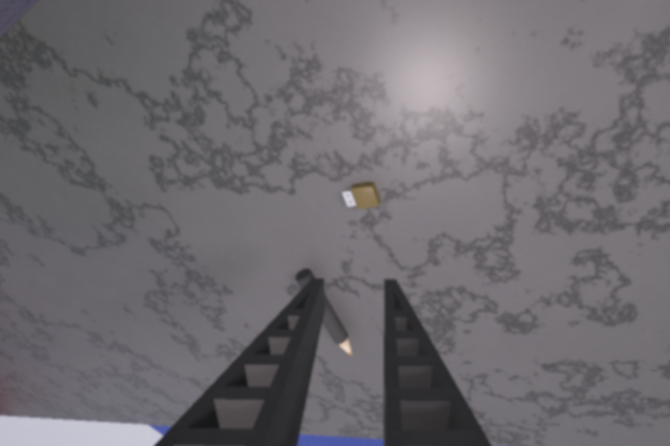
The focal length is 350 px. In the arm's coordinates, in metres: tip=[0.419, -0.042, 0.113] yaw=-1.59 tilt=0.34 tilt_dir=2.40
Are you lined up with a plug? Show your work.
Plug: at (362, 195)
Going straight down, the gripper lands at: (415, 137)
Error right in the image ≈ -0.037 m
Error up in the image ≈ -0.050 m
Image right, in the arm's axes = (cos(yaw), sin(yaw)) = (cos(-1.59), sin(-1.59)) = (-0.019, -1.000)
Image up, in the arm's axes = (-sin(yaw), cos(yaw)) = (1.000, -0.019)
Move = error right × image right + error up × image up = -0.037 × (-0.019, -1.000) + (-0.050) × (1.000, -0.019) = (-0.049, 0.038) m
Target = tip + move = (0.419, -0.042) + (-0.049, 0.038) = (0.370, -0.004) m
Distance to move = √((-0.049)² + 0.038²) = 0.062 m
Lined up (within 0.02 m)? 0.062 ≥ 0.02, so no
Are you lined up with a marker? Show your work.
Marker: at (330, 315)
Going straight down, the gripper lands at: (415, 137)
Error right in the image ≈ -0.075 m
Error up in the image ≈ -0.211 m
Image right, in the arm's axes = (cos(yaw), sin(yaw)) = (cos(-1.59), sin(-1.59)) = (-0.019, -1.000)
Image up, in the arm's axes = (-sin(yaw), cos(yaw)) = (1.000, -0.019)
Move = error right × image right + error up × image up = -0.075 × (-0.019, -1.000) + (-0.211) × (1.000, -0.019) = (-0.210, 0.079) m
Target = tip + move = (0.419, -0.042) + (-0.210, 0.079) = (0.209, 0.037) m
Distance to move = √((-0.210)² + 0.079²) = 0.224 m
Lined up (within 0.02 m)? 0.224 ≥ 0.02, so no
